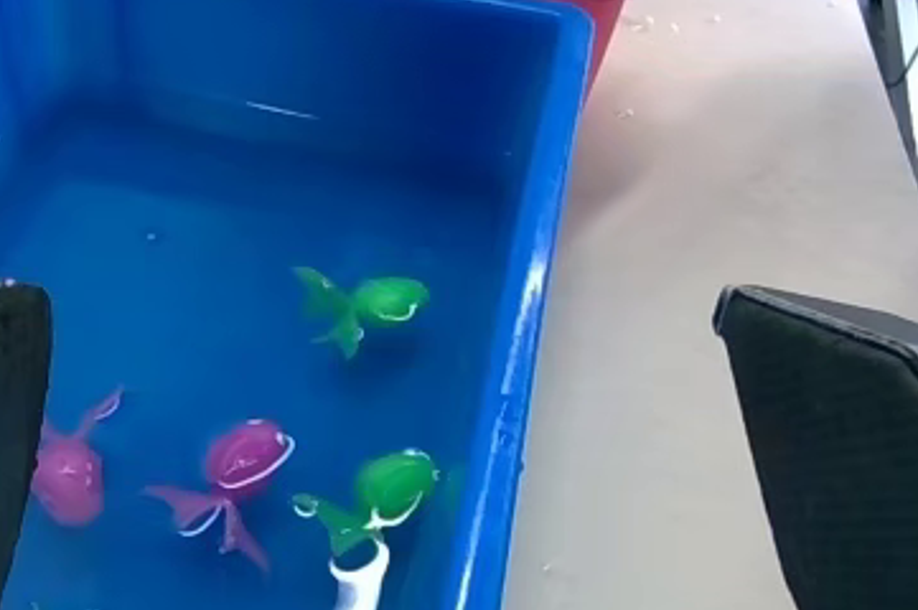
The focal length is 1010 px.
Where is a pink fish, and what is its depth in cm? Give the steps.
Pixel: (258, 446)
Endpoints: (207, 527), (254, 419)
Size in pixels = √((254 - 207)² + (527 - 419)²) = 118 px
Actual size ≈ 3.1 cm
Distance = focal length · actual size / size in pixels = 1010 · 3.1 / 118 = 26.5 cm
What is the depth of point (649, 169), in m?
0.38
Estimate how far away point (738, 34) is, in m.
0.46
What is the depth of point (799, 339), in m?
0.09
